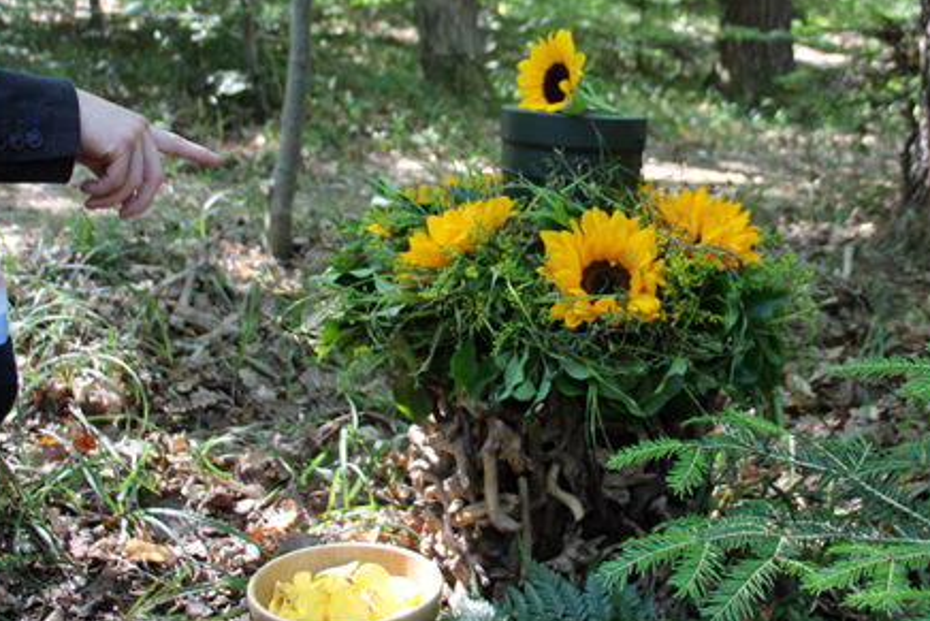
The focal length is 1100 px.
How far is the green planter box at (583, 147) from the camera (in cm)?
207.6
